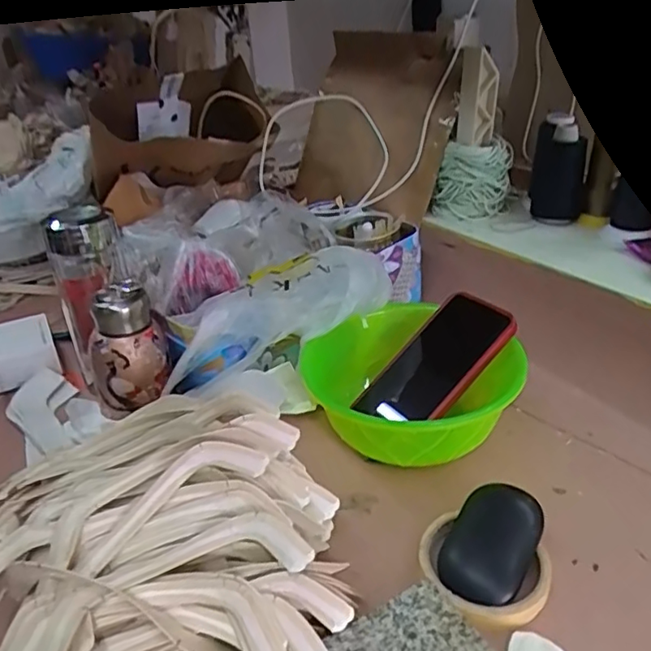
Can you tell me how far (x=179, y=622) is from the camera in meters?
0.36

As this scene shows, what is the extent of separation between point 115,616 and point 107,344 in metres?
0.25

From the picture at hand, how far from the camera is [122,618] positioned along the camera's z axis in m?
0.35

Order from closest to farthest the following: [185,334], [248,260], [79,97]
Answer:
[185,334]
[248,260]
[79,97]

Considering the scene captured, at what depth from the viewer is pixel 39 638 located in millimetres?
335

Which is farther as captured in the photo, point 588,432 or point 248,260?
point 248,260

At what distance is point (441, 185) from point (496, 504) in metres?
0.44

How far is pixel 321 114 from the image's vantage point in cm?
85.6

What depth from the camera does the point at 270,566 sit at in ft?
1.20

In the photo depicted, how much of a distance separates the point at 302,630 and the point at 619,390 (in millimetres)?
362

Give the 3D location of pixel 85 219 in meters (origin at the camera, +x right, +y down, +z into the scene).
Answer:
(-0.220, -0.097, 0.545)

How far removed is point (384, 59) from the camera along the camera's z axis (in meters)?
0.80

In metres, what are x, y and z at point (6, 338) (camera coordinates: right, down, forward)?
(-0.360, 0.014, 0.673)

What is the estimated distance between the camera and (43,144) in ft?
5.02

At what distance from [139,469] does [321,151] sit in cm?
59.7

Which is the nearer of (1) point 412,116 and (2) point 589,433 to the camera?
(2) point 589,433

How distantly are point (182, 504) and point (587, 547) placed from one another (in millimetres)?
290

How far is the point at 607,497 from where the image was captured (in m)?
0.47

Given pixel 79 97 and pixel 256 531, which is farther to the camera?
pixel 79 97

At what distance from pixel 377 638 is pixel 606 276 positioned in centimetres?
40.4

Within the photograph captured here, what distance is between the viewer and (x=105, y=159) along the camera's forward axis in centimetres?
76.4

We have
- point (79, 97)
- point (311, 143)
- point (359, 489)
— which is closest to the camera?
point (359, 489)

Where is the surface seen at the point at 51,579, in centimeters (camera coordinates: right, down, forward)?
(-16.4, 15.2, 35.6)
